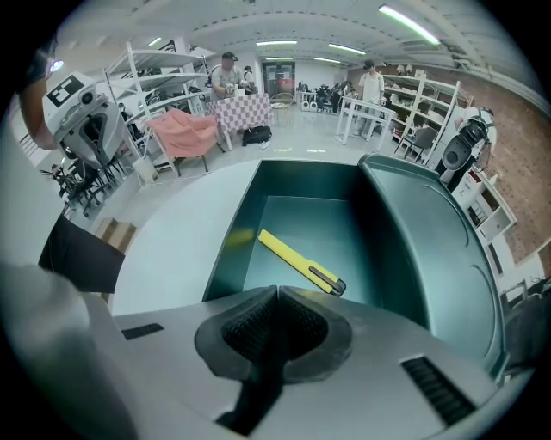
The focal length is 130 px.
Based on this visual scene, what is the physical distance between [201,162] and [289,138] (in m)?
1.683

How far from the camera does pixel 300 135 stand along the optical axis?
241.6cm

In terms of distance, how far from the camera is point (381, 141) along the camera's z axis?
182.8 cm

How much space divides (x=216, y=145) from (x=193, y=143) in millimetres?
1122

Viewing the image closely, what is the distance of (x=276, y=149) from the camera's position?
1986mm

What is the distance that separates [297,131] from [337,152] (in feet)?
4.266

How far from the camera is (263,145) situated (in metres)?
1.981

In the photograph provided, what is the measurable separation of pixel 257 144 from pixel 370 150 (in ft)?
7.192

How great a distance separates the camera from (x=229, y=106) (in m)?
1.491

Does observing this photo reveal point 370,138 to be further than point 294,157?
Yes

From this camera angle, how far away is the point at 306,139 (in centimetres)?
225.4

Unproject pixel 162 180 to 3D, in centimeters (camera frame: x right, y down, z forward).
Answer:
(-188.1, -69.5, 163.5)

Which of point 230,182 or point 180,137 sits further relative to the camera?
point 180,137

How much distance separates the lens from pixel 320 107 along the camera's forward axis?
4.543 m

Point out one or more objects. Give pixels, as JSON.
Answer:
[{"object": "yellow utility knife", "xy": [302, 263]}, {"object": "open dark green box", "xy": [225, 248]}]

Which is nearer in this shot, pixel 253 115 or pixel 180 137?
pixel 180 137

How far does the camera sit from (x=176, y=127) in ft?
3.759

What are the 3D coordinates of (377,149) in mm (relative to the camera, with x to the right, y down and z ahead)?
(2009, -1481, 2050)
